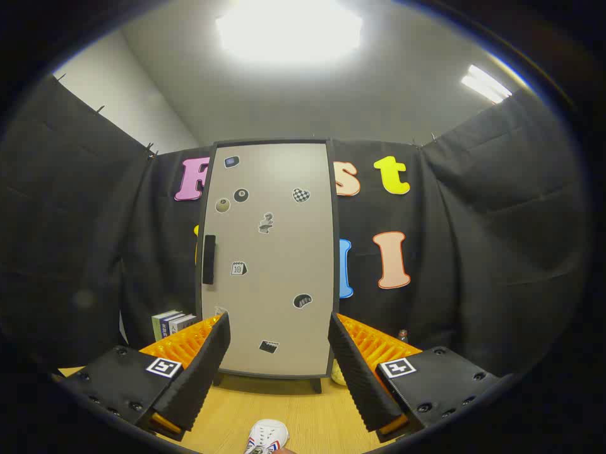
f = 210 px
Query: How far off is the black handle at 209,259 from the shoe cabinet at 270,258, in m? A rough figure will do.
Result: Approximately 0.16 metres.
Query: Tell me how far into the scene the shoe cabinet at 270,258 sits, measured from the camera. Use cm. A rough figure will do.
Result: Estimated at 51 centimetres.
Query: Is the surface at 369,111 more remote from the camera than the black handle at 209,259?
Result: Yes
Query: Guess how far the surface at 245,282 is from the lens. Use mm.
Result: The depth is 492 millimetres.
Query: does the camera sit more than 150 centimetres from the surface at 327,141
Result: No
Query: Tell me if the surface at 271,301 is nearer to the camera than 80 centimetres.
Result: Yes
